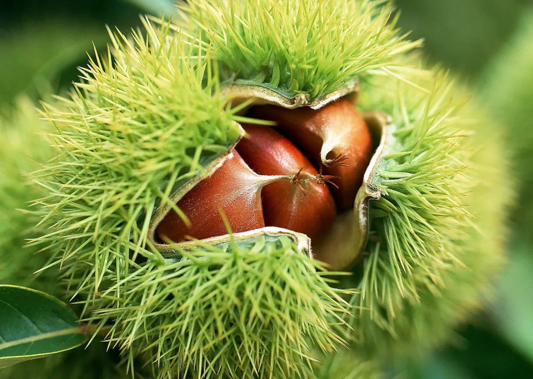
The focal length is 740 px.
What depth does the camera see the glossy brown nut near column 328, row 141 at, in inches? 4.8 inches
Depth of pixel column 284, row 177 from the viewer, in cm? 11.7 centimeters
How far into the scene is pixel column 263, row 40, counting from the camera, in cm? 11.8 centimeters
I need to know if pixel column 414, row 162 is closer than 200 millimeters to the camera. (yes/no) yes
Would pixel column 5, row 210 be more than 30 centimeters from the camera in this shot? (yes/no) no
